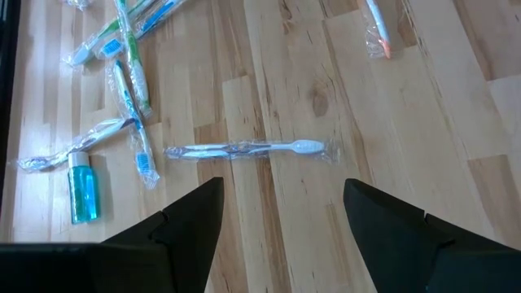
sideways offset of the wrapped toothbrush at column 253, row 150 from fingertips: Left 0.8 inches
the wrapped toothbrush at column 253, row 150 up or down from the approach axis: Down
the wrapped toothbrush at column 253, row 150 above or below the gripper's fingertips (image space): Above
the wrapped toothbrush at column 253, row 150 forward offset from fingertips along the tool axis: 7.0 inches
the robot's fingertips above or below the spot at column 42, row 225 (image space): Above
